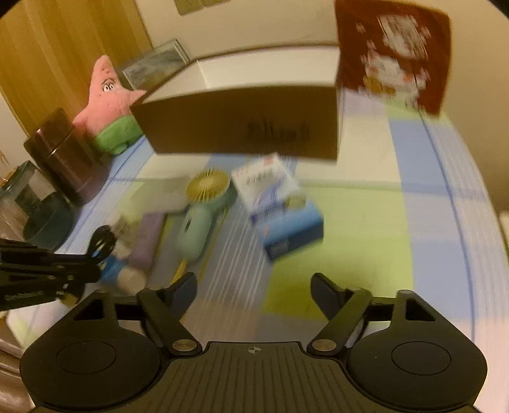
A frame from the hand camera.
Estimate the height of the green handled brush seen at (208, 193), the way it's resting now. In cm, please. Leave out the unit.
3.0
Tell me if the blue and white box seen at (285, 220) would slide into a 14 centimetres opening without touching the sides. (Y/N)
Y
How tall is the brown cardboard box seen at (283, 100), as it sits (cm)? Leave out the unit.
11.7
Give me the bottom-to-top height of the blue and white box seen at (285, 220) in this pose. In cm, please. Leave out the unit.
3.8
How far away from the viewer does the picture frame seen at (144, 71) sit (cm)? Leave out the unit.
52.4
